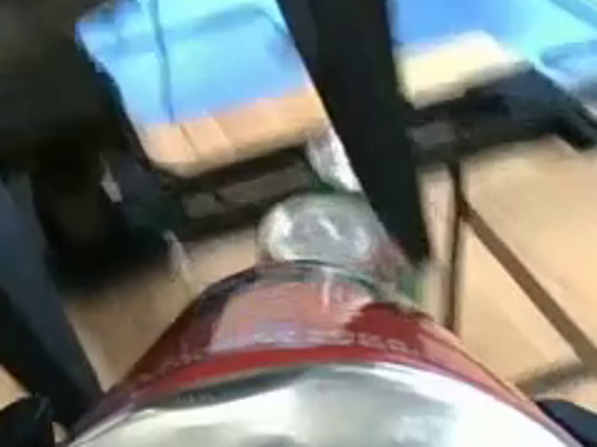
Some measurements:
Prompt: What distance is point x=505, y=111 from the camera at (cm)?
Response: Roughly 65cm

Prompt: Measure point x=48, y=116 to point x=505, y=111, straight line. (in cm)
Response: Roughly 35cm

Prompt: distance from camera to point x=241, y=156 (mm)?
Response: Roughly 638mm

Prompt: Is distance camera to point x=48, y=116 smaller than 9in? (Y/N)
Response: N

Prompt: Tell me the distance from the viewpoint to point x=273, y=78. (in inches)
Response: Roughly 98in

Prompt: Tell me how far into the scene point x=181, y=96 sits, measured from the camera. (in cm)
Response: Roughly 246cm

